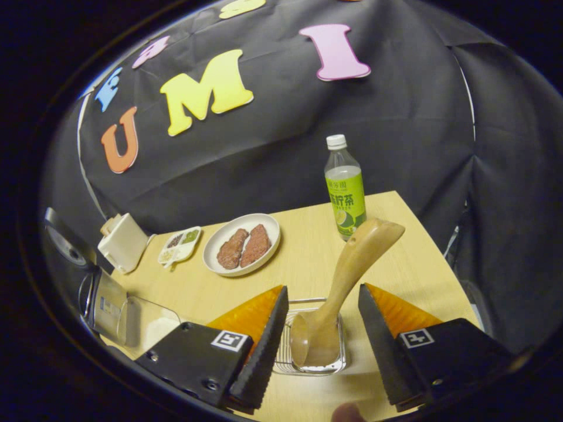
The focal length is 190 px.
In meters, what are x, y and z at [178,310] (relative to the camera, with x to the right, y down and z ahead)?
(-0.245, 0.242, 0.314)

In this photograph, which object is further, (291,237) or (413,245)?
(291,237)

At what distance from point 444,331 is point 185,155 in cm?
79.1

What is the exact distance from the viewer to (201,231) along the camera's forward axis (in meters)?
0.58

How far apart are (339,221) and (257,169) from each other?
400 millimetres

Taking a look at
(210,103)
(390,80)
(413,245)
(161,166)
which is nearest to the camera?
(413,245)

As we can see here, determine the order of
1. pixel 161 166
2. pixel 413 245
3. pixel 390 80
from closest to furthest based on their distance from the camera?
pixel 413 245
pixel 390 80
pixel 161 166

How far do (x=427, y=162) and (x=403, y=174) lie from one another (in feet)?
0.36

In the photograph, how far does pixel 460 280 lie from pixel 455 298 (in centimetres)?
86.0

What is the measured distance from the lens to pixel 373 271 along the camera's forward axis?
0.865 ft

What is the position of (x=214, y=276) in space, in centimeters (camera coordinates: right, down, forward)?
(-15.7, 16.3, 38.1)

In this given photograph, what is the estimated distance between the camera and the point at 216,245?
463 millimetres

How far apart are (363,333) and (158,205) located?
2.929ft

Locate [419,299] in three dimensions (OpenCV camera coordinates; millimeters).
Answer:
(188, 146, 184)

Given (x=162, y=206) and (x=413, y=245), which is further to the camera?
(x=162, y=206)

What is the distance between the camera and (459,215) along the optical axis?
559 mm

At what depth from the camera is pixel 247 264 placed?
363mm

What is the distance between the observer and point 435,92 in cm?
33.5

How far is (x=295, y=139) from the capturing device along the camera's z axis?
1.824ft

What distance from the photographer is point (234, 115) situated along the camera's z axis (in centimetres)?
53.7

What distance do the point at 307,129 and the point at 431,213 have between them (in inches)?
23.95

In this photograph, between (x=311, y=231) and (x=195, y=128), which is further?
(x=195, y=128)

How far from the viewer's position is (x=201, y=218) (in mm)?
759
